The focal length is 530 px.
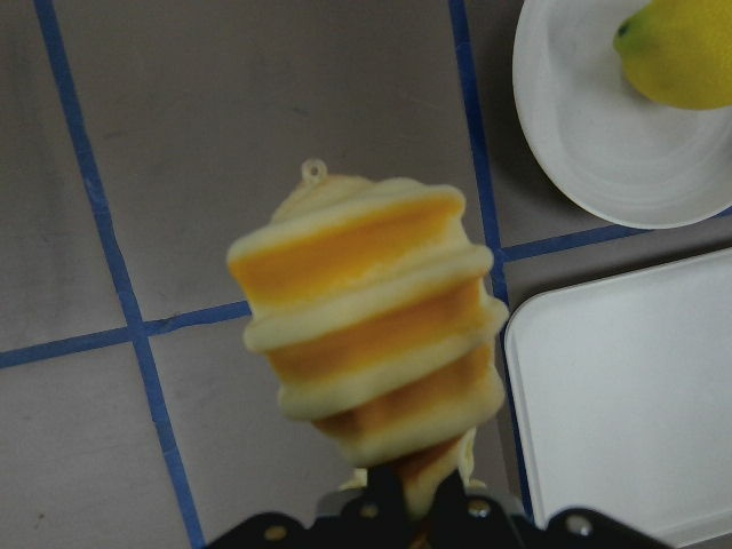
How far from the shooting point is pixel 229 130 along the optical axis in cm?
32.1

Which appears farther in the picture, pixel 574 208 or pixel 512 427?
pixel 512 427

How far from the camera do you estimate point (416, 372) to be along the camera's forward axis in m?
0.11

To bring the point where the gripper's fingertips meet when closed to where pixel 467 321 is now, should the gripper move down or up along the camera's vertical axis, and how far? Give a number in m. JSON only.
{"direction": "up", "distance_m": 0.049}

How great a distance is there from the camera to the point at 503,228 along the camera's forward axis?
13.91 inches

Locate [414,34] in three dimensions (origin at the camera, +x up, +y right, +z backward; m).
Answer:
(0.145, 0.026, -0.324)

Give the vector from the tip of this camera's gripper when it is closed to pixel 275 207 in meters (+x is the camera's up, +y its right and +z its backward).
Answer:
(0.100, -0.072, -0.173)

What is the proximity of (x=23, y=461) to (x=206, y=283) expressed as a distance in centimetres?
16.9

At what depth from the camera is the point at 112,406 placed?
343 mm

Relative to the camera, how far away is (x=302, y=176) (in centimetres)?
33.2

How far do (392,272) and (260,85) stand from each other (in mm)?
242

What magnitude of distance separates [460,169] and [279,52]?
0.13 meters

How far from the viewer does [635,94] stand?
13.45 inches

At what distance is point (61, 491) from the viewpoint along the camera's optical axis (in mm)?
349

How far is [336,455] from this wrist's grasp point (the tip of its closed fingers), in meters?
0.22

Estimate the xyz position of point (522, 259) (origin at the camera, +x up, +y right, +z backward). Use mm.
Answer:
(8, 101, -359)

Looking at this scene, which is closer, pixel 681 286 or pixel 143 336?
pixel 143 336

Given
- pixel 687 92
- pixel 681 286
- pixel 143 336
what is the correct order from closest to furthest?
pixel 687 92 < pixel 143 336 < pixel 681 286

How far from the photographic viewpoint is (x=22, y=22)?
297 mm

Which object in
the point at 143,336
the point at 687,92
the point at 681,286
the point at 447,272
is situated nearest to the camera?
the point at 447,272

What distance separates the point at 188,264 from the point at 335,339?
24.7 cm

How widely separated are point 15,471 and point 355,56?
34.5 cm

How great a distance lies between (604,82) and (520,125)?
5.9 centimetres

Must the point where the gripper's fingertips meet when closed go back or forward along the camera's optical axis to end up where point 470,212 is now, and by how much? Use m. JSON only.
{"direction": "forward", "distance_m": 0.189}

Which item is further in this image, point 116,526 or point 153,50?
point 116,526

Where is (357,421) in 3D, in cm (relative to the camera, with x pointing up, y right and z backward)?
(-3.4, -0.3, -11.8)

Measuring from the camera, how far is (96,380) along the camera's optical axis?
0.34 metres
